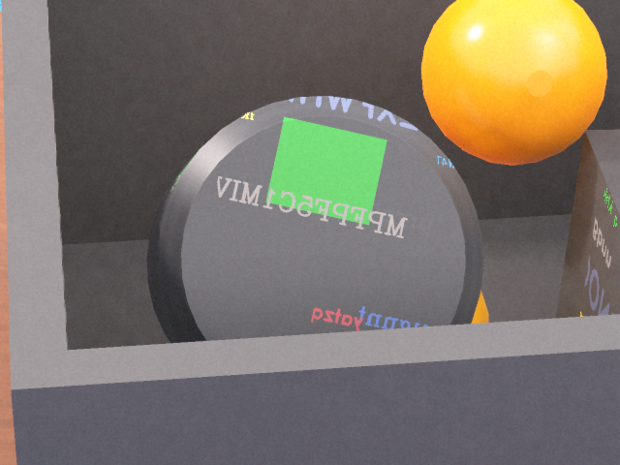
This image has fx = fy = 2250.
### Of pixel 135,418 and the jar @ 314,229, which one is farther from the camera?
The jar @ 314,229.

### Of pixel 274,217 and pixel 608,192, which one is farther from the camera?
Pixel 608,192.

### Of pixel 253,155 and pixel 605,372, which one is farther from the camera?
Pixel 253,155.

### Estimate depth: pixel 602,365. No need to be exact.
Roughly 20 inches.

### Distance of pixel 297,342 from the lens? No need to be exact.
Roughly 20 inches.

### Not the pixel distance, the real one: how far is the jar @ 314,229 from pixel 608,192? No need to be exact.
Roughly 5 inches.

